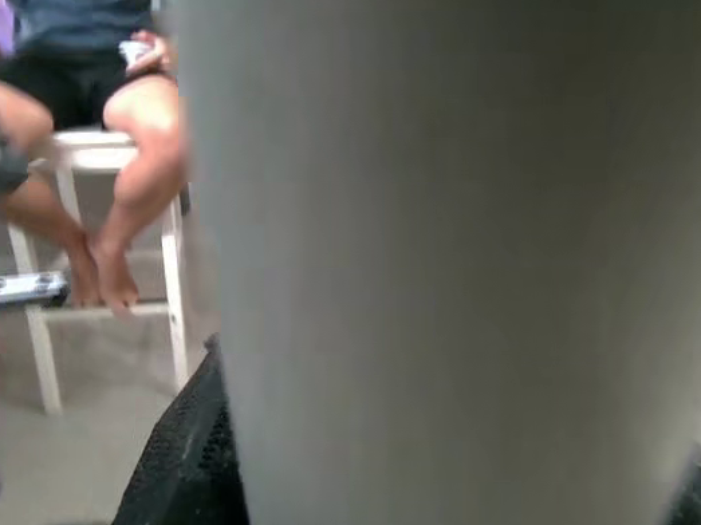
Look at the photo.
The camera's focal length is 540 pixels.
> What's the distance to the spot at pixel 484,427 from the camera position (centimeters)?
6.1 cm
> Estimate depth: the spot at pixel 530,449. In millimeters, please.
62 mm
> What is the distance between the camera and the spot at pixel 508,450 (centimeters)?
6.2 cm
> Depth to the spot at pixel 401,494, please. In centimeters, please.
6.4 cm
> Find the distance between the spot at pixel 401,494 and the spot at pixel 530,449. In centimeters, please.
1.6 cm
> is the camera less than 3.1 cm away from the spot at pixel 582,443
no
